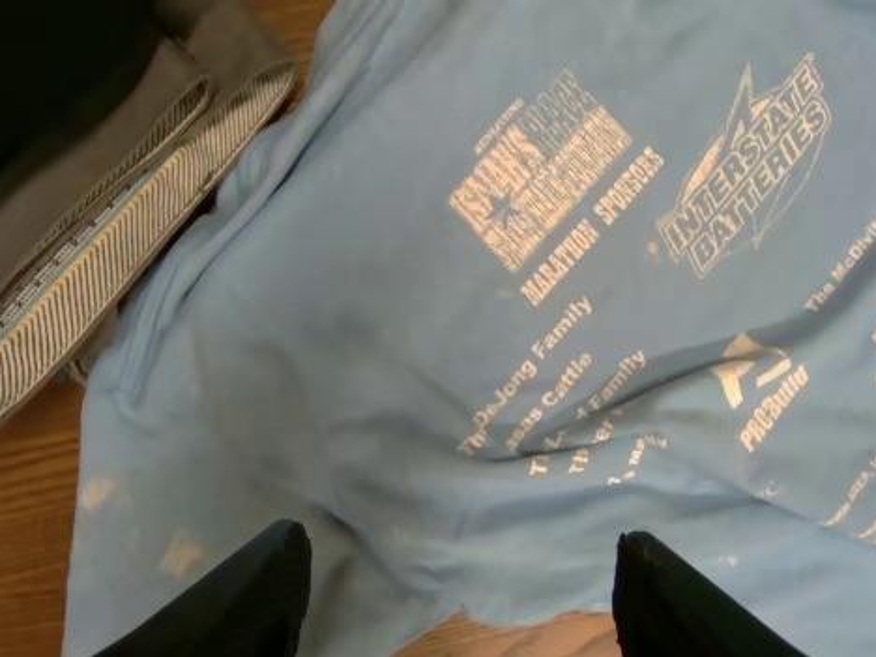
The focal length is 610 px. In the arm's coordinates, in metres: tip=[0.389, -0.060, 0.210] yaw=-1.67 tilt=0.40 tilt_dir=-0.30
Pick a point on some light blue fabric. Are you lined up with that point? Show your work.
Light blue fabric: at (446, 364)
Going straight down, the gripper lands at: (428, 375)
Gap right in the image ≈ 0.009 m
Gap up in the image ≈ 0.006 m
Image right, in the arm's axes = (cos(yaw), sin(yaw)) = (cos(-1.67), sin(-1.67)) = (-0.099, -0.995)
Image up, in the arm's axes = (-sin(yaw), cos(yaw)) = (0.995, -0.099)
Move = gap right · image right + gap up · image up = 0.009 · (-0.099, -0.995) + 0.006 · (0.995, -0.099) = (0.005, -0.010) m
Goal = tip + move = (0.389, -0.060) + (0.005, -0.010) = (0.394, -0.070) m
Distance to move = √(0.005² + (-0.010)²) = 0.011 m
Lined up (within 0.02 m)? 0.011 < 0.02, so yes
